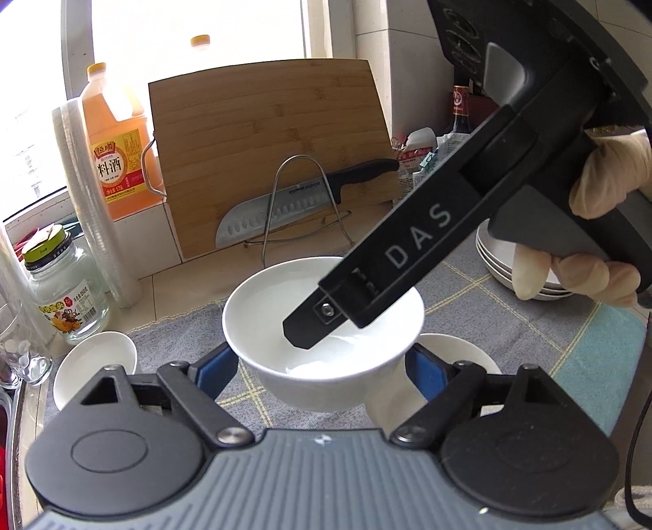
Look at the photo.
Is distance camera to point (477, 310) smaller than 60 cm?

yes

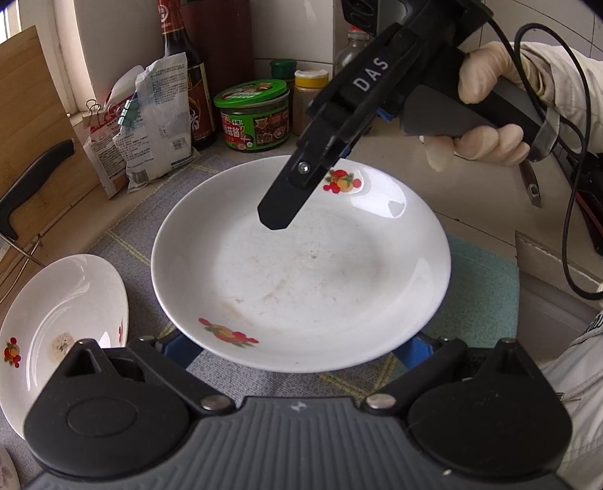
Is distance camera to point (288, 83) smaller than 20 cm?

no

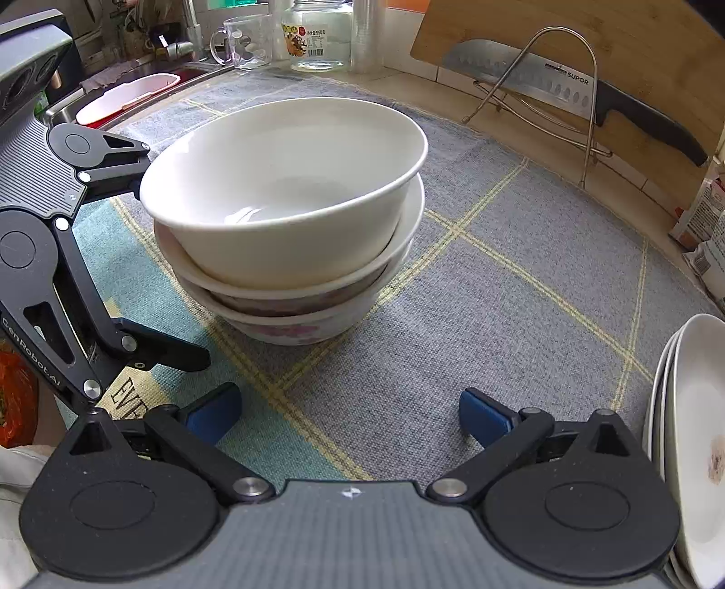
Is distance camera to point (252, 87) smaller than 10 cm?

no

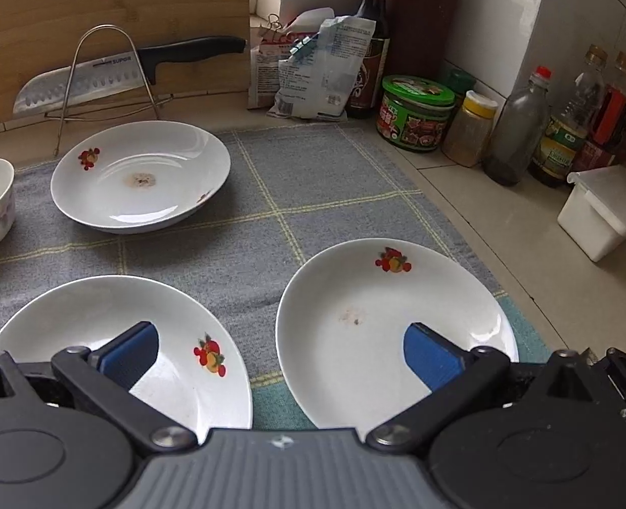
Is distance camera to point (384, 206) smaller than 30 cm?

no

